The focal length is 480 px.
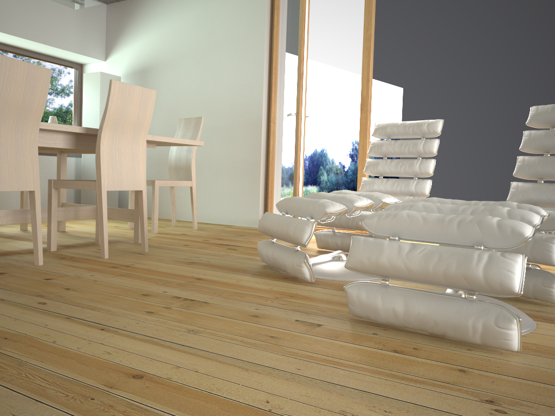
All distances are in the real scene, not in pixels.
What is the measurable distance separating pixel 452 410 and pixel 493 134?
3.13 metres

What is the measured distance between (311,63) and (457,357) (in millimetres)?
23942

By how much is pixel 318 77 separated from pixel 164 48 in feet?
66.5

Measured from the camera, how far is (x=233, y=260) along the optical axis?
9.31ft

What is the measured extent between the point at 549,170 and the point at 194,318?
205 cm

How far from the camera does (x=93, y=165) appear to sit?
5161mm

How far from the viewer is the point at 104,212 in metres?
2.75

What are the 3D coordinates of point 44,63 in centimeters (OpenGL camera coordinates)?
(-264, 148, -544)

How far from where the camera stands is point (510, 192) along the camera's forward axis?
2720mm

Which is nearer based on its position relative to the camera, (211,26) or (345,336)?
(345,336)

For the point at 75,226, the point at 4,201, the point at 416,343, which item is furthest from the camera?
the point at 4,201

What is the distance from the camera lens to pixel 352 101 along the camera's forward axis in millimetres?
26852

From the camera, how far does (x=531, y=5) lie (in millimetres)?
3607

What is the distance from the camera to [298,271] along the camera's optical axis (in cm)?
225

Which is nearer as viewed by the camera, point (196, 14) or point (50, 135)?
point (50, 135)

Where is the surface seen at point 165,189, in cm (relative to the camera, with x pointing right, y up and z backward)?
(-122, 4, -522)

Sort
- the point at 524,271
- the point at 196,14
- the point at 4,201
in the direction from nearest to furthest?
the point at 524,271, the point at 4,201, the point at 196,14

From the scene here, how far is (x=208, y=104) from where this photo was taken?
491cm

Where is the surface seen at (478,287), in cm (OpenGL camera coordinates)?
(60, -28, -143)

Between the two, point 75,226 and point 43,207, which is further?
point 43,207

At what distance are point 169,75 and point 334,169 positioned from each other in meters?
21.2

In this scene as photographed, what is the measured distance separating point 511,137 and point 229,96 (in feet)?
8.48

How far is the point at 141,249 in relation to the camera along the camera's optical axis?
3119 mm
